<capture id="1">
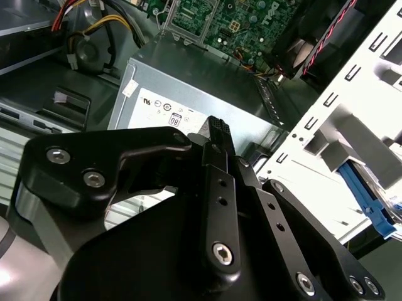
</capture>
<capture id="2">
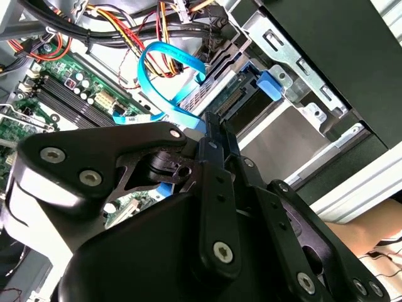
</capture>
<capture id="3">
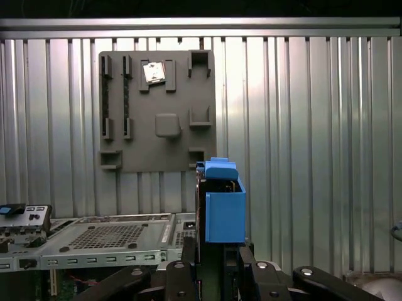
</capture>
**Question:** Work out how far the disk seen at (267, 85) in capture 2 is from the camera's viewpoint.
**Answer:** 146 mm.

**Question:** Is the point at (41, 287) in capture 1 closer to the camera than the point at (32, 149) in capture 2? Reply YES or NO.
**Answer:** NO.

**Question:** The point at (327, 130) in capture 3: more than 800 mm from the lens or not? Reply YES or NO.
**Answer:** NO.

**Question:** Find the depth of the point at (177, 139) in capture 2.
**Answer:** 109 mm.

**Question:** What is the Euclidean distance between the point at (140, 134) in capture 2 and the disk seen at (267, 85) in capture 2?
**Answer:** 85 mm.

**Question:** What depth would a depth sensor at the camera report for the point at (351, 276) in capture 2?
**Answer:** 84 mm.

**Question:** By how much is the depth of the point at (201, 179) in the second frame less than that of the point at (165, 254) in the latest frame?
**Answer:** 194 mm.

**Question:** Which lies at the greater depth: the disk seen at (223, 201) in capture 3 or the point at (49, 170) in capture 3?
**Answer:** The point at (49, 170) in capture 3.

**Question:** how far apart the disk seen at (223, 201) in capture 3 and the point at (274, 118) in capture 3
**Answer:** 377 mm.

